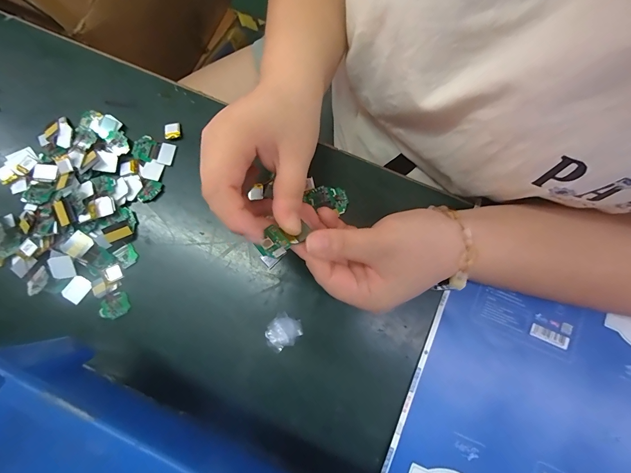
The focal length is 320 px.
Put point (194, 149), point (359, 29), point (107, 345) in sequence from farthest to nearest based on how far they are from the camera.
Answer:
point (194, 149) → point (107, 345) → point (359, 29)

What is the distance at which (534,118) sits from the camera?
181 mm

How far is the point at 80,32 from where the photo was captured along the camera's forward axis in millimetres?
377

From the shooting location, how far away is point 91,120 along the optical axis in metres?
0.305

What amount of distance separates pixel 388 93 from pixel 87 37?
38.3 cm

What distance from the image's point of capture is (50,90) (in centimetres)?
32.3

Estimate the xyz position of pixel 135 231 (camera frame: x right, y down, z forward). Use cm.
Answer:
(-16.9, -0.4, 29.7)

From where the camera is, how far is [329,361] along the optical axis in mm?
274

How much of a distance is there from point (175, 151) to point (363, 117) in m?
0.203

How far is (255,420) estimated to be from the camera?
26.6cm

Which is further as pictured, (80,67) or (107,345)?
(80,67)

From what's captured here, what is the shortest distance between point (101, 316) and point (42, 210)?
0.112 m

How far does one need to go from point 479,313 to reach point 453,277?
82 millimetres

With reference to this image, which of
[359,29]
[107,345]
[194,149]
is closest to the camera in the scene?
[359,29]

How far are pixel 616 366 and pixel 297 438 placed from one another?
287mm

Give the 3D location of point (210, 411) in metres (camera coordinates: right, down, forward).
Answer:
(-0.088, 0.147, 0.265)

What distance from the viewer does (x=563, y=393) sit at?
27.7cm

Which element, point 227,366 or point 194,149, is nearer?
point 227,366

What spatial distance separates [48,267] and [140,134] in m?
0.147

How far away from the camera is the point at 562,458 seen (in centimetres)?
26.6

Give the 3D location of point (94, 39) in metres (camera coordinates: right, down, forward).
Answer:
(-0.273, -0.244, 0.391)

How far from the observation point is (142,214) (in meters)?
0.300
